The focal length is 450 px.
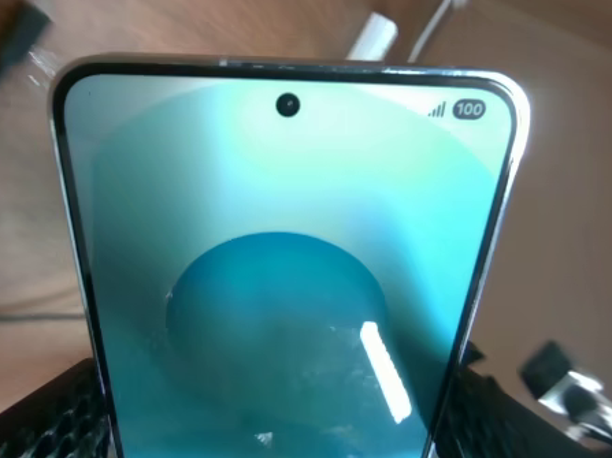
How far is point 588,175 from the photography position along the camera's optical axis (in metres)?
0.836

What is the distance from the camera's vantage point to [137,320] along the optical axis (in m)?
0.079

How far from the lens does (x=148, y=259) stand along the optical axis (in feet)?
0.244

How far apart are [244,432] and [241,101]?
67 millimetres

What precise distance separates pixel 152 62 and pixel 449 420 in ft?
0.279

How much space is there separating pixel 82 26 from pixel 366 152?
0.188 m

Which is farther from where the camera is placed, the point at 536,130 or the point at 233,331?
the point at 536,130

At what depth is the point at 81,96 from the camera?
62mm

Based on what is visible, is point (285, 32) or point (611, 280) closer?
point (285, 32)

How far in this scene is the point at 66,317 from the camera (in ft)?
1.036

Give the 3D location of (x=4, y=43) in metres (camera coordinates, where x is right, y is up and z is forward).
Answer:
(-0.121, 0.075, 0.168)

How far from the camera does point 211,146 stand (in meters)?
0.066

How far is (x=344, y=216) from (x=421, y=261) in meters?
0.016

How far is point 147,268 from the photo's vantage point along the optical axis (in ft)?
0.247

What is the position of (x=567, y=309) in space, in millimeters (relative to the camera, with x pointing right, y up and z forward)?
(491, -152, 867)

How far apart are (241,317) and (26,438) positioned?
0.124ft

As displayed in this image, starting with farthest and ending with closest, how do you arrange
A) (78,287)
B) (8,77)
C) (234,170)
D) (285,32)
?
(285,32), (78,287), (8,77), (234,170)

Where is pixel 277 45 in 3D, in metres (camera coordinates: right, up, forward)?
(-0.024, 0.150, 0.361)

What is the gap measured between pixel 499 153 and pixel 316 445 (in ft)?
0.224

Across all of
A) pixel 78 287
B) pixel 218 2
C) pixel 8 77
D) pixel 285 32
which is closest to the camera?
pixel 8 77

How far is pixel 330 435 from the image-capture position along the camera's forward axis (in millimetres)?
93

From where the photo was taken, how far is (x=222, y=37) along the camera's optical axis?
0.955 ft
